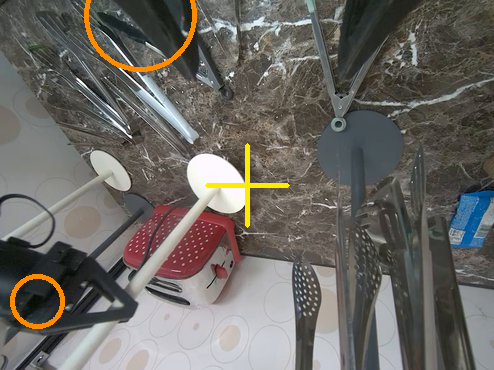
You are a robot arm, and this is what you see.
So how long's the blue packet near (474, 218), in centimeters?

12.4 cm

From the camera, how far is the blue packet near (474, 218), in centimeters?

35.9 cm

